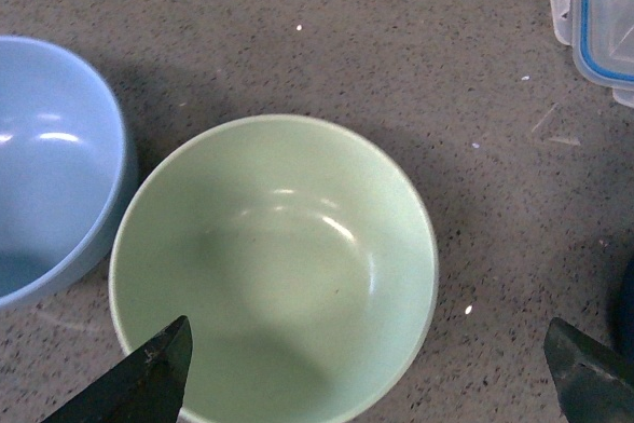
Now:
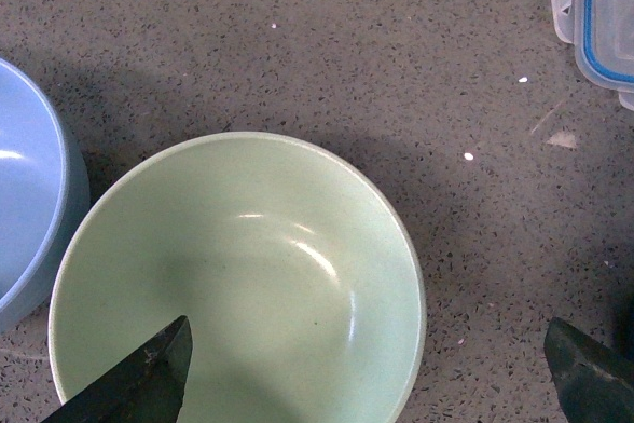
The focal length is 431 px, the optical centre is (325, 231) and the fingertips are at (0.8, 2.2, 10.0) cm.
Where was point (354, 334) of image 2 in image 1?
[372, 300]
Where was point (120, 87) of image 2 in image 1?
[160, 81]
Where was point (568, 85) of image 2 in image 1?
[567, 83]
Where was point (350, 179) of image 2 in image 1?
[372, 157]
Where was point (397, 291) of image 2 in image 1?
[413, 257]
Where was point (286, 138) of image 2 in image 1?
[315, 120]
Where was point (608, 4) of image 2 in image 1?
[603, 10]
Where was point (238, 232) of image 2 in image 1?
[268, 207]
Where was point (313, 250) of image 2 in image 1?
[336, 224]
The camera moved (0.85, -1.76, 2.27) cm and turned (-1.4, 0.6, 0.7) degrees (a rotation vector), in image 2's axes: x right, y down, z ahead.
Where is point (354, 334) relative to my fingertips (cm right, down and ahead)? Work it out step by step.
Same point in image 1: (372, 300)
Lens distortion: small
Corrected for the turn = (372, 300) rotated by (1.4, -0.6, -0.7) degrees = (368, 289)
Shift in y = 289 - 334 = -45 px
Pixels from centre = 289 - 231 = 58 px
Depth = (focal length * move down - pixels from centre * move ahead) / shift = (431 * (-1.76) - 58 * 2.27) / (-45) = (-758.56 - 131.66) / (-45) = -890.22 / (-45) = 19.8 cm
Right of the camera = (x - centre x) * depth / focal length = (354 - 325) * 19.8 / 431 = 1.3 cm
Down from the camera = (y - centre y) * depth / focal length = (334 - 231) * 19.8 / 431 = 4.7 cm
Offset = (right, down, depth) - fingertips = (1.3, 4.7, 19.8) - (0.8, 2.2, 10.0) = (0.5, 2.5, 9.8) cm
Would the fingertips close on that exact spot? no
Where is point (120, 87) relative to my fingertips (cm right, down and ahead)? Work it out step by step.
Same point in image 1: (160, 81)
Lens distortion: small
Corrected for the turn = (160, 81) rotated by (1.4, -0.6, -0.7) degrees = (151, 71)
Shift in x = 151 - 120 = 31 px
Pixels from centre = 151 - 325 = -174 px
Depth = (focal length * move right - pixels from centre * move ahead) / shift = (431 * 0.85 - (-174) * 2.27) / 31 = (366.35 - (-394.98)) / 31 = 761.33 / 31 = 24.6 cm
Right of the camera ~ -11.8 cm
Down from the camera ~ -8.3 cm
Offset = (right, down, depth) - fingertips = (-11.8, -8.3, 24.6) - (0.8, 2.2, 10.0) = (-12.6, -10.5, 14.6) cm
Would the fingertips close on that exact spot? no
